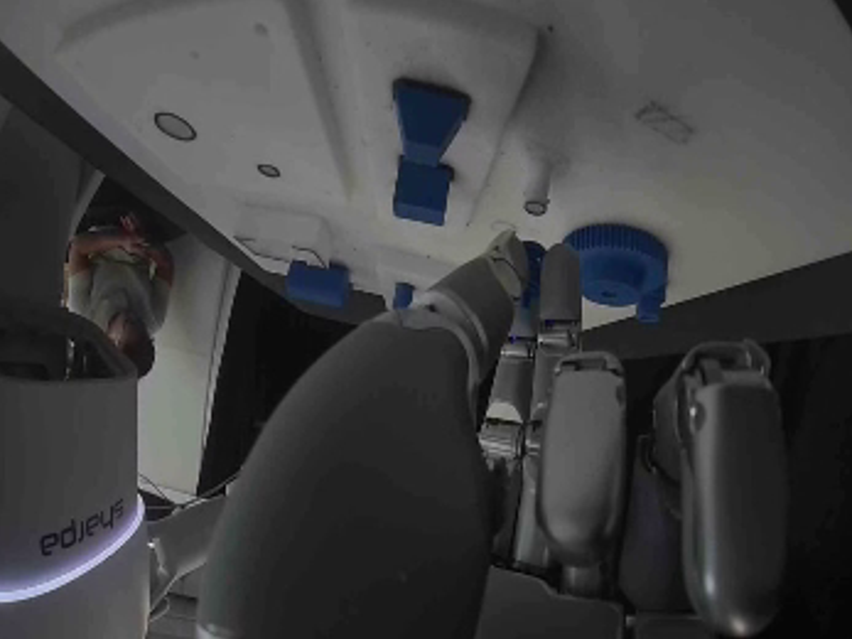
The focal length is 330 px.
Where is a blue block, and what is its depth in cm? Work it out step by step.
Pixel: (430, 116)
Endpoints: (417, 160), (433, 86)
Span in the image = √((433 − 417)² + (160 − 86)²) = 76 px
Physical span ≈ 1.9 cm
Depth = focal length × physical span / span in the image = 330 × 1.9 / 76 = 8.2 cm
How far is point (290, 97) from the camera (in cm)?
9.4
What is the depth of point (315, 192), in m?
0.158
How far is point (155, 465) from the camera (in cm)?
125.2
